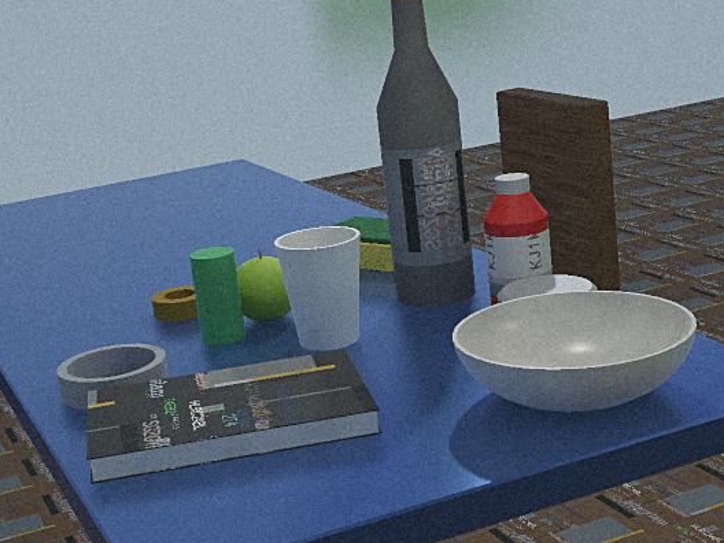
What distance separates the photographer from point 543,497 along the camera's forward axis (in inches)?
35.52

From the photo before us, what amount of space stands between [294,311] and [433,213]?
0.165 metres

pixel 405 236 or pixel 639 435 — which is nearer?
pixel 639 435

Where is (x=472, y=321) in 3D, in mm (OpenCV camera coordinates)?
(86, 39, 1056)

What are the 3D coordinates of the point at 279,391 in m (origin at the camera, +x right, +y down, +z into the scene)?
(-0.064, 0.092, 1.035)

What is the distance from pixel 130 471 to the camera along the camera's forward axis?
0.955 meters

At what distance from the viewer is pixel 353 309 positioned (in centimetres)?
117.5

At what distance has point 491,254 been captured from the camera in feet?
3.988

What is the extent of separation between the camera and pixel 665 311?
1.042 metres

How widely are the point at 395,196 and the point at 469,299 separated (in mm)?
121

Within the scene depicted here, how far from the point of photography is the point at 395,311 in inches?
49.64

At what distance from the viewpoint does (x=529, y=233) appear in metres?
1.197

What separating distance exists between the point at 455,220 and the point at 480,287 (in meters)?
0.089

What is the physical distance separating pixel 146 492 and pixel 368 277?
0.504m

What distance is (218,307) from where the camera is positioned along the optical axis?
121.4 cm

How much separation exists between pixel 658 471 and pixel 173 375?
0.429m

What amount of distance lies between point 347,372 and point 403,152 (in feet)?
0.841

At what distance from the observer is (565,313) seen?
3.574 feet

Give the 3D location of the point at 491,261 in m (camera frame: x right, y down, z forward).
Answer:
(0.117, -0.009, 1.218)
